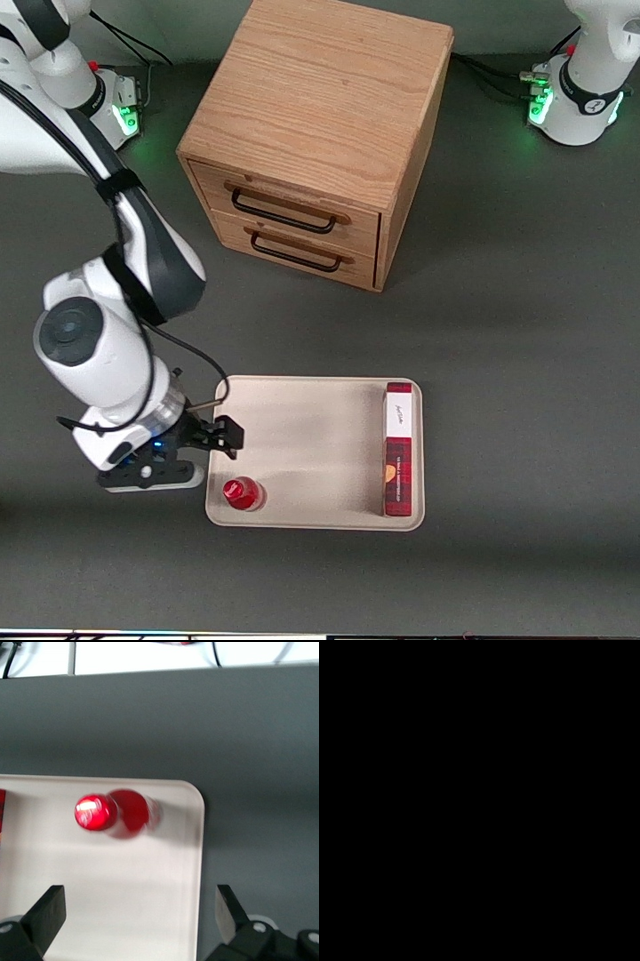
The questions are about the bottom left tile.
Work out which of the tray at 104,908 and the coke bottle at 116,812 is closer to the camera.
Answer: The coke bottle, by the look of it.
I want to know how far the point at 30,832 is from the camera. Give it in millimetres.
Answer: Maybe 381 mm.
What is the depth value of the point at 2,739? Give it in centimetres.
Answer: Depth: 39.9 cm.
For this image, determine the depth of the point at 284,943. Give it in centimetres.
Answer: That's 9.3 cm.
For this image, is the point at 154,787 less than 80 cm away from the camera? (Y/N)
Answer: Y.
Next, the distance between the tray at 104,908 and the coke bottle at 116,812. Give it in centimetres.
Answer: Straight line: 21.9 cm.
